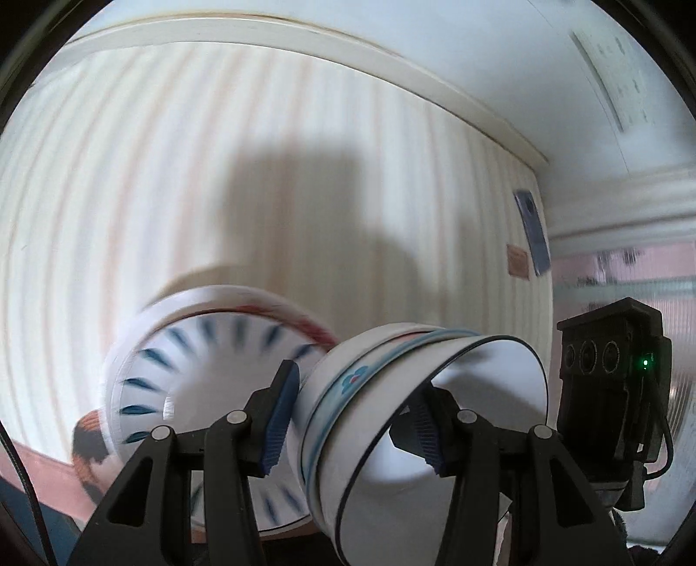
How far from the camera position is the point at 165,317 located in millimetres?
139

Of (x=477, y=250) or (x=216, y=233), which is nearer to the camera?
(x=216, y=233)

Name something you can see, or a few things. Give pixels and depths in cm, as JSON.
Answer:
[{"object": "striped white tablecloth", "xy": [217, 173], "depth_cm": 18.5}, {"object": "white black-rimmed bowl", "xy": [478, 392], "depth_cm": 13.4}]

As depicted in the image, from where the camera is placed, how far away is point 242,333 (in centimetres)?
16.5

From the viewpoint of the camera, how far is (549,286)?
41.9 cm

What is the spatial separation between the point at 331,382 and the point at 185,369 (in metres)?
0.133

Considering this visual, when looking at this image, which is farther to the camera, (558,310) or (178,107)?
(558,310)

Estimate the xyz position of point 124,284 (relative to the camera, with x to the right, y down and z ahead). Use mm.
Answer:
(-173, -8, 151)

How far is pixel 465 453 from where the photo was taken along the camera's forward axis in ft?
0.206

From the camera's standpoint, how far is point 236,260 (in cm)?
19.3

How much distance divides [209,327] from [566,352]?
0.852 ft

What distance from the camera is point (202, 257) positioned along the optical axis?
0.181 metres

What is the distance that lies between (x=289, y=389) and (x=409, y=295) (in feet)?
0.610

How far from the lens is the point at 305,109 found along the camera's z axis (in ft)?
0.719

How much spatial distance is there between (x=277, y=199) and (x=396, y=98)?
0.219 meters

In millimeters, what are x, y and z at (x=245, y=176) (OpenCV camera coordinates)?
(-87, -99, 196)

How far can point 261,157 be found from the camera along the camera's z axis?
7.93 inches

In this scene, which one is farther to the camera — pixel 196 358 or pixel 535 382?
pixel 196 358
